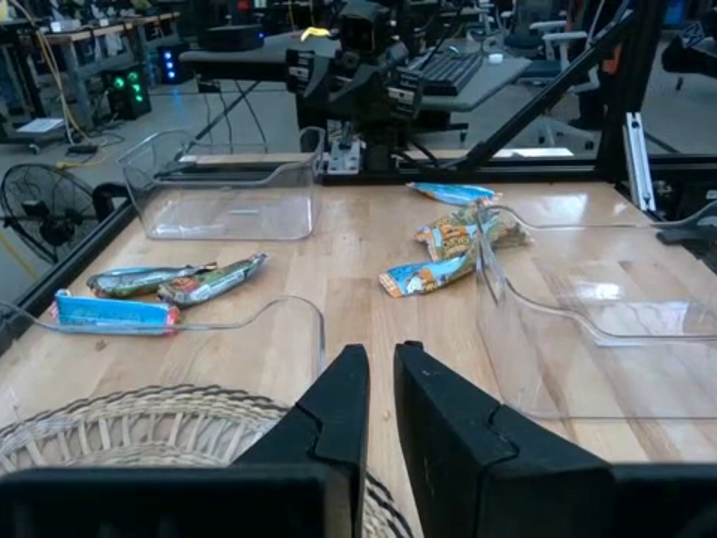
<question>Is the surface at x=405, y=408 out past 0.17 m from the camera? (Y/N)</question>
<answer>N</answer>
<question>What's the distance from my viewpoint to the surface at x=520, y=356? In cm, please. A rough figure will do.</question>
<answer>approximately 43 cm</answer>
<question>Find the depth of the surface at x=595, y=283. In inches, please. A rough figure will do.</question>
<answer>approximately 21 in</answer>
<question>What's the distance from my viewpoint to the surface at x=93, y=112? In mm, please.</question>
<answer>approximately 3833 mm</answer>
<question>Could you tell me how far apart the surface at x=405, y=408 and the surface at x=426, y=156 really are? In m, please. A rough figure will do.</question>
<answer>approximately 0.81 m</answer>
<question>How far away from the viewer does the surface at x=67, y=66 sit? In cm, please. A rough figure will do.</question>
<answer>approximately 332 cm</answer>
